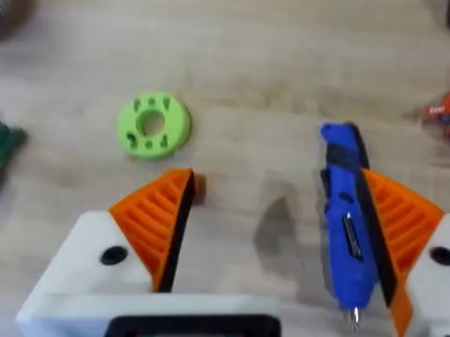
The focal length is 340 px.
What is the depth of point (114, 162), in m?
0.438
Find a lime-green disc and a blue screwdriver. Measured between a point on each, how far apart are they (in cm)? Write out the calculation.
Lime-green disc: at (154, 118), depth ≈ 44.4 cm
Blue screwdriver: at (350, 248), depth ≈ 34.9 cm
Difference in the image plane ≈ 27.4 cm
Depth difference = 44.4 - 34.9 = 9.5 cm
Distance = √(difference in the image plane² + depth difference²) = √(27.4² + 9.5²) = 29.0 cm
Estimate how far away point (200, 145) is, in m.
0.433
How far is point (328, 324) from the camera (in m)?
0.377
